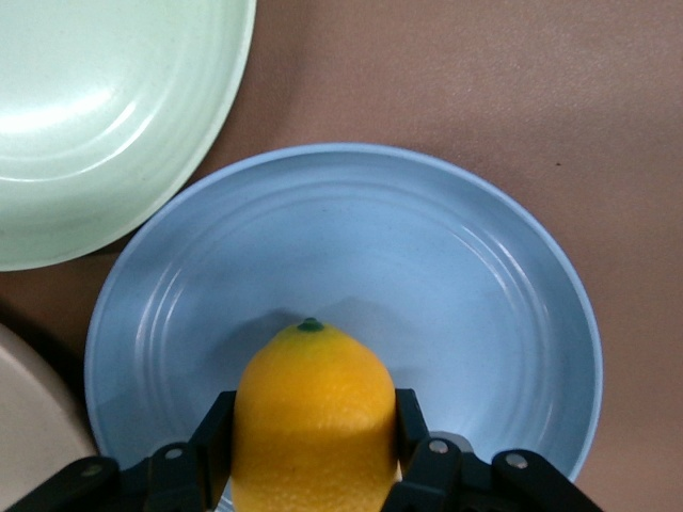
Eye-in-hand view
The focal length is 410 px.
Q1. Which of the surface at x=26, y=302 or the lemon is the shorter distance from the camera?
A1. The lemon

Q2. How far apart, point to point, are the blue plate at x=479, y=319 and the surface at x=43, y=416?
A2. Approx. 17.8 cm

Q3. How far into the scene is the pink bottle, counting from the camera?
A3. I can't tell, because I don't see any pink bottle.

